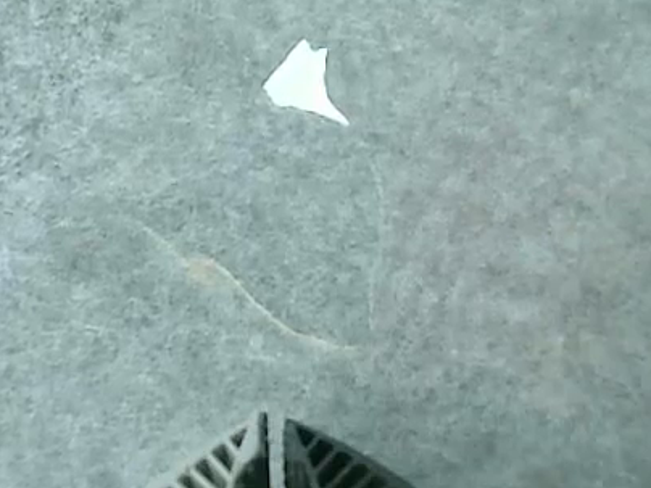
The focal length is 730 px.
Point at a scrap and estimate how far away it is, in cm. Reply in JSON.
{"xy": [302, 79], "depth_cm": 16.3}
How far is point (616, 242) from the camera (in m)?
0.152
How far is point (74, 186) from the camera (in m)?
0.159
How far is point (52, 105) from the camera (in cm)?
16.3
